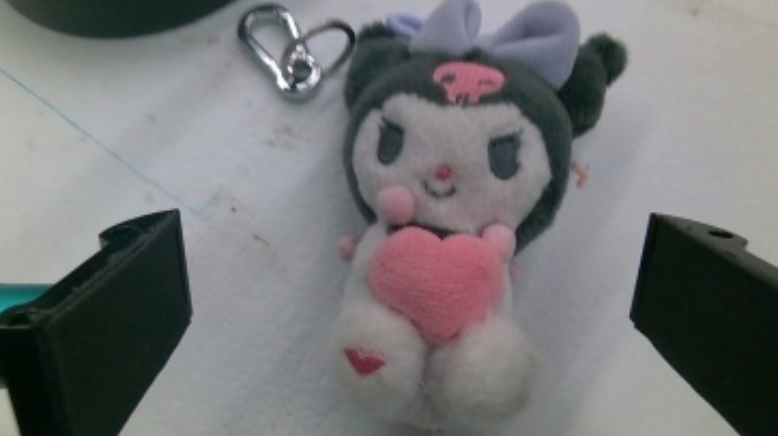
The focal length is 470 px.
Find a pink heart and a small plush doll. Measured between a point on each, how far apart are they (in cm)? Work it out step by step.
Pink heart: at (435, 275), depth: about 10.0 cm
Small plush doll: at (471, 102), depth: about 11.8 cm
Gap across the image: about 4.3 cm
Depth gap = 11.8 - 10.0 = 1.8 cm
Distance = sqrt(gap across the image^2 + depth gap^2) = sqrt(4.3^2 + 1.8^2) = 4.7 cm
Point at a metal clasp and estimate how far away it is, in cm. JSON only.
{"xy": [297, 71], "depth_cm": 18.0}
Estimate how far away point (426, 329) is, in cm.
10.0
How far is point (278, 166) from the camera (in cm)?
17.0
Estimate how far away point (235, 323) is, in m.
0.152
